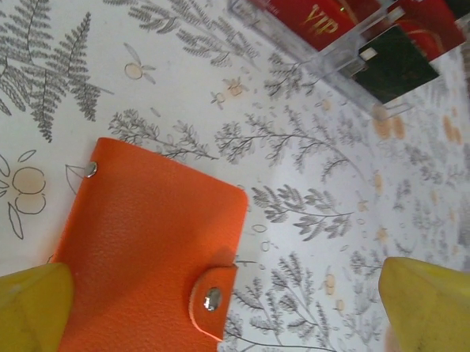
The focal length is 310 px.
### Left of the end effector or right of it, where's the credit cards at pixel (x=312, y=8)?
Right

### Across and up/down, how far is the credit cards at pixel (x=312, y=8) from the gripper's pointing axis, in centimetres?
Right 6.1 cm, up 7.5 cm

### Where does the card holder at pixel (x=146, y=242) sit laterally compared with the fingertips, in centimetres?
Left 3.1 cm

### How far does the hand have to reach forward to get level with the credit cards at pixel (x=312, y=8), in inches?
6.5 in

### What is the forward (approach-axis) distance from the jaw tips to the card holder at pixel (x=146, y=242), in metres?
0.026 m

